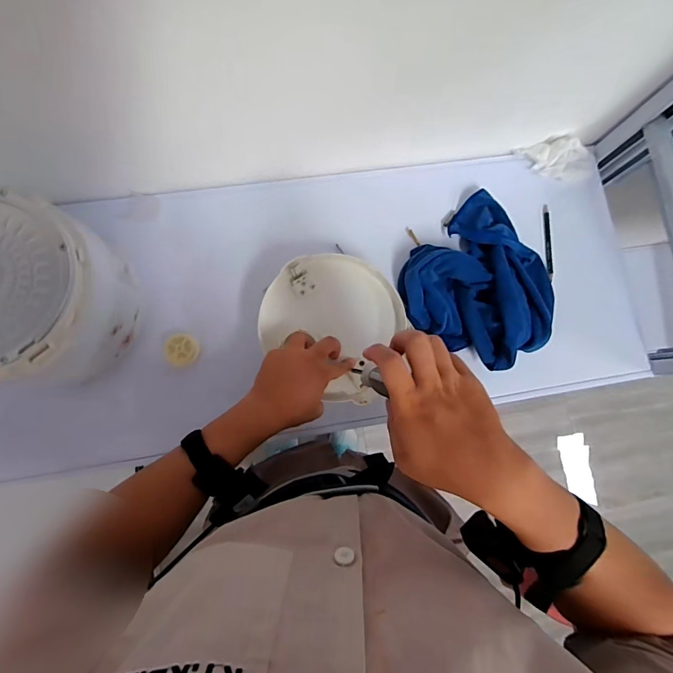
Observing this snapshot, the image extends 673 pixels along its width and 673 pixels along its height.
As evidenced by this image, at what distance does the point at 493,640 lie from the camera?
0.819 ft

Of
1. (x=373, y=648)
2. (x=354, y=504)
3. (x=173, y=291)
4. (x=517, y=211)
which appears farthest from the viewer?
(x=517, y=211)

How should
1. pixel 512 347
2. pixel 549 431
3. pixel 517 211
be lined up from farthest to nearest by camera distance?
pixel 549 431 > pixel 517 211 > pixel 512 347

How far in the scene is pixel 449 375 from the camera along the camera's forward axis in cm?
34.8

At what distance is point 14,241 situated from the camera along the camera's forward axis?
1.359 feet

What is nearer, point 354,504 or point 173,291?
point 354,504

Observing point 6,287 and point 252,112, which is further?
point 252,112

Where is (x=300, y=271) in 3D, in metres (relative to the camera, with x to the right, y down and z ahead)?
(-0.051, -0.092, 0.576)

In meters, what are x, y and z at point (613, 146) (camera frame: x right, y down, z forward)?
(0.463, -0.318, 0.679)

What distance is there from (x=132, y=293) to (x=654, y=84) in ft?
2.53

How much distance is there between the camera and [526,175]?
0.69 metres

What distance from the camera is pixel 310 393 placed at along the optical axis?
492 millimetres

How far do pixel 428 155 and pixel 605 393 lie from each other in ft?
4.61

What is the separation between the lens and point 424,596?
0.908 feet

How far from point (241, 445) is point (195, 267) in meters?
0.33

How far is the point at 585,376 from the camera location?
0.63 metres

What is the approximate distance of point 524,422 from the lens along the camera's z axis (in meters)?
1.60

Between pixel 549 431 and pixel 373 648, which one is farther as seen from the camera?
pixel 549 431

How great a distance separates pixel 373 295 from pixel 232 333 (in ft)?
0.76

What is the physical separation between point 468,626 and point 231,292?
1.727 ft

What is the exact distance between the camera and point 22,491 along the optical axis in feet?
1.98

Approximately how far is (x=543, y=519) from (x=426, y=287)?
1.191 ft

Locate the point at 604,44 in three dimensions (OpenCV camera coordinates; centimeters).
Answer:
(37.4, -40.8, 56.6)
